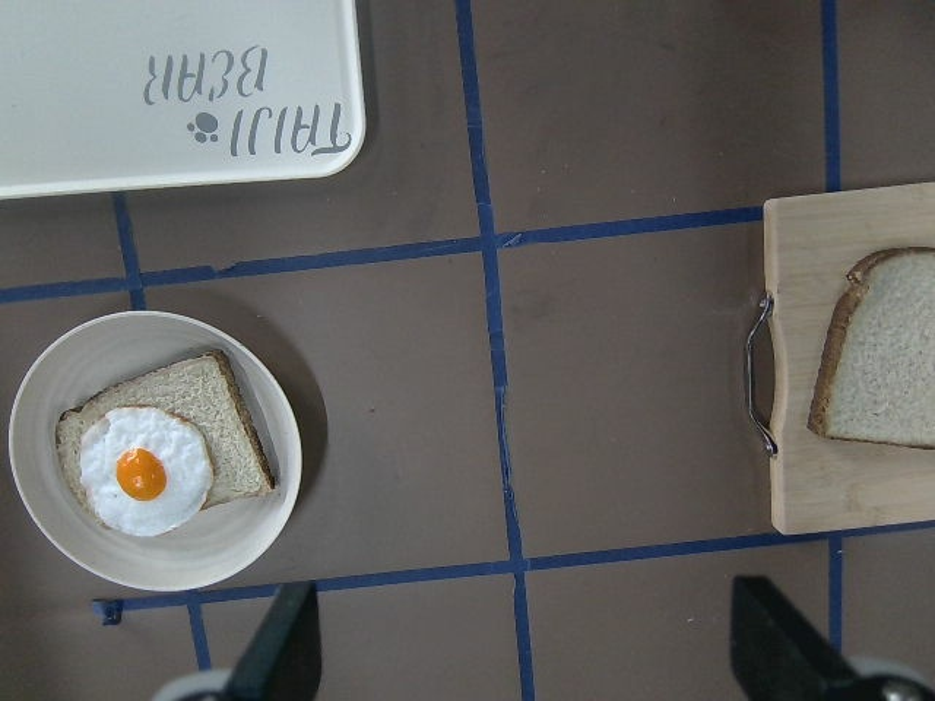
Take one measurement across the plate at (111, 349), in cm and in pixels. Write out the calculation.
Physical span ≈ 19.9 cm
Edges: (154, 311), (154, 590)
Span in the image = 590 − 311 = 279 px
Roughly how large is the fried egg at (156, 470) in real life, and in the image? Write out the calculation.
Physical span ≈ 9.1 cm
Edges: (81, 470), (212, 470)
Span in the image = 212 − 81 = 131 px
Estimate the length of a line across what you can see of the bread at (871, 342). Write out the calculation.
Physical span ≈ 12.6 cm
Edges: (871, 254), (871, 441)
Span in the image = 441 − 254 = 187 px
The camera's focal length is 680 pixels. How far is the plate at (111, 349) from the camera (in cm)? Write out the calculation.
Depth = focal length × physical span / span in the image = 680 × 19.9 / 279 = 48.5 cm
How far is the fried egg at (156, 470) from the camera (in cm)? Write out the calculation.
Depth = focal length × physical span / span in the image = 680 × 9.1 / 131 = 47.2 cm
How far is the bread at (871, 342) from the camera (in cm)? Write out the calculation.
Depth = focal length × physical span / span in the image = 680 × 12.6 / 187 = 45.8 cm
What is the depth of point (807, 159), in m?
0.457
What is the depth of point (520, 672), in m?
0.521
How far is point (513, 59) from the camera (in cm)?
44.5
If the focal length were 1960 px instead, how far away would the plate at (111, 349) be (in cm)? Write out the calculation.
Depth = focal length × physical span / span in the image = 1960 × 19.9 / 279 = 139.8 cm
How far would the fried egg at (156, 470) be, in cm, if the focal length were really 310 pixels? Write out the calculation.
Depth = focal length × physical span / span in the image = 310 × 9.1 / 131 = 21.5 cm
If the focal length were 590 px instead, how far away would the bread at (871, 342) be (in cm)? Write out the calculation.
Depth = focal length × physical span / span in the image = 590 × 12.6 / 187 = 39.8 cm
